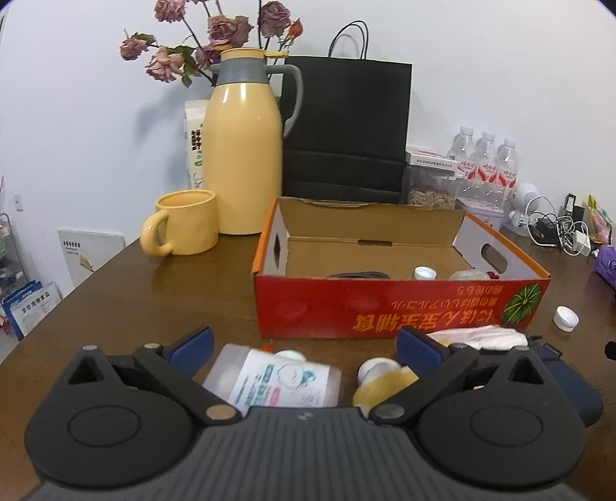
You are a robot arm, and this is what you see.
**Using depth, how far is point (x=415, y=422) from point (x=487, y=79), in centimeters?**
about 75.1 centimeters

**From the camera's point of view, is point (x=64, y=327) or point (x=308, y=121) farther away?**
point (x=308, y=121)

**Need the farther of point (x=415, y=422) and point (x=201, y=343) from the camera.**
point (x=201, y=343)

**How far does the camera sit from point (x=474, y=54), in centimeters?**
about 46.2 centimeters

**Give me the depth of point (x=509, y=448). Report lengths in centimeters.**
about 3.7 centimeters

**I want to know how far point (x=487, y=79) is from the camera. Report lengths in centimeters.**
about 48.5 centimeters

